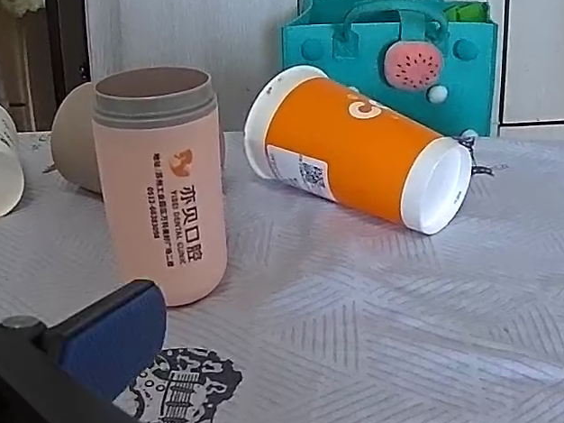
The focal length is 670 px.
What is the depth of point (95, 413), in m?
0.065
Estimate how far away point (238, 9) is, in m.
1.054
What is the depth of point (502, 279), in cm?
37.0
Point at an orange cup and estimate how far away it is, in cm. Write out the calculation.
Location: (322, 136)
Edge pixels: (250, 109), (468, 185)
Size in the image = √((468 − 250)² + (185 − 109)²) = 231 px
Physical size ≈ 15.3 cm
Distance from the camera = focal length × physical size ÷ size in the image = 670 × 15.3 ÷ 231 = 44.4 cm
